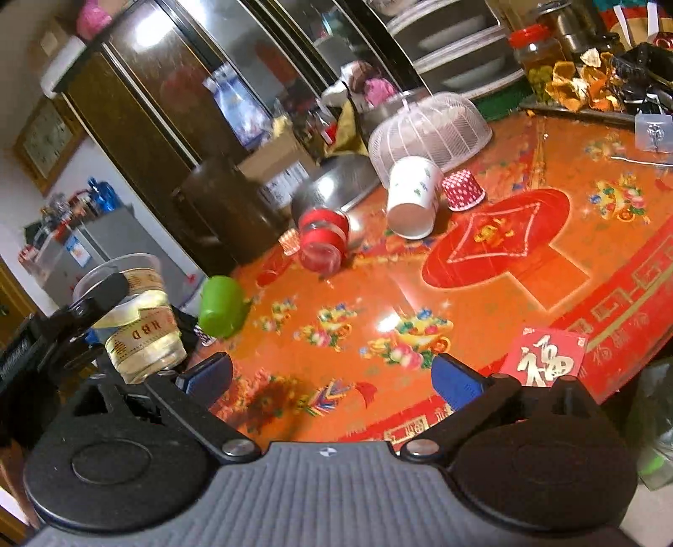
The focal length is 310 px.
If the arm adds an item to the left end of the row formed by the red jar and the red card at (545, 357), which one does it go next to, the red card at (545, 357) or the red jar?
the red jar
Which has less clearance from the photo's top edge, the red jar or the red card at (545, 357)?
the red jar
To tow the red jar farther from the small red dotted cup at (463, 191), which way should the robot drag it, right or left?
left
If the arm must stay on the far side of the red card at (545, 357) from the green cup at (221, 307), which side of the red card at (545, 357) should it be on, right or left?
right
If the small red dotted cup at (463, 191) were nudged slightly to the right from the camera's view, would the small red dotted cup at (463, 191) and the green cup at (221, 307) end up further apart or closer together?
further apart
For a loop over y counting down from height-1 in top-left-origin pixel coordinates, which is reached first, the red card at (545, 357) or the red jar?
the red card
